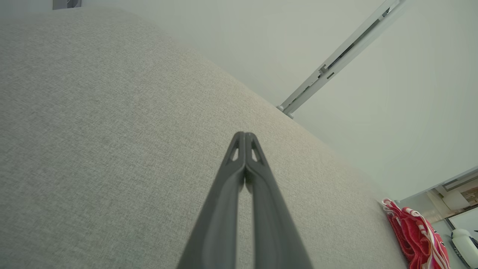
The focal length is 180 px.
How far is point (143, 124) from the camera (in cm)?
21.8
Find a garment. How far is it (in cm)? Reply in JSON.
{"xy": [414, 235], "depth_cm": 39.1}
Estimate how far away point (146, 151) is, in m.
0.200
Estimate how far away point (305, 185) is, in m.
0.326
